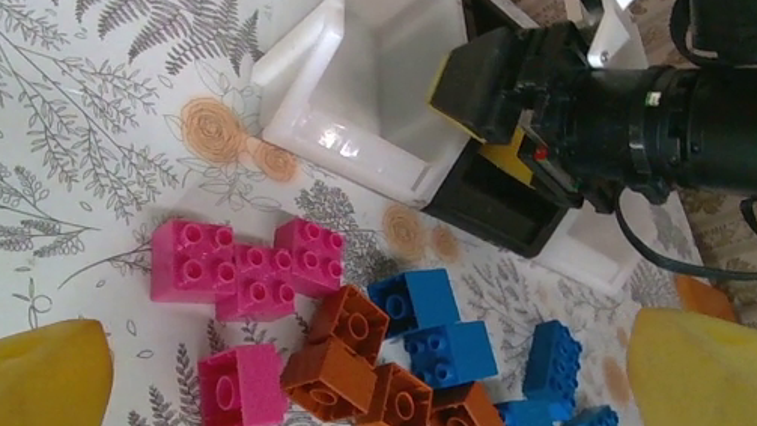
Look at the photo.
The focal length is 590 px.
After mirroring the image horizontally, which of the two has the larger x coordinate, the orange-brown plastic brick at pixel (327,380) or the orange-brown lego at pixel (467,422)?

the orange-brown plastic brick

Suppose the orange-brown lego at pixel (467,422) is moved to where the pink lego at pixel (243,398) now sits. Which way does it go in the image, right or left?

left

